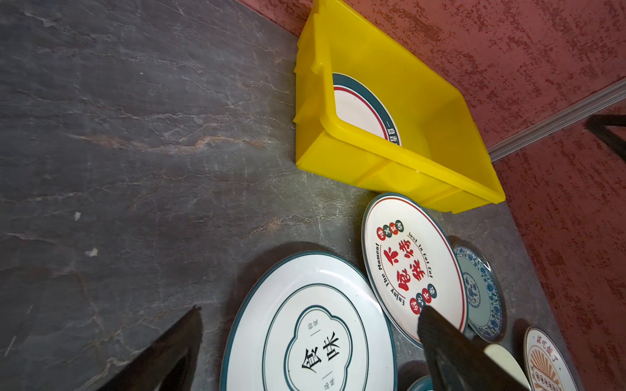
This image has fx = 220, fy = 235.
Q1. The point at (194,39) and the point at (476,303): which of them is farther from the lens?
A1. The point at (476,303).

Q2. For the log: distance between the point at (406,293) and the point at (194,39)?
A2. About 42.0 cm.

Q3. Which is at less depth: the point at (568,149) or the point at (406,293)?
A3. The point at (406,293).

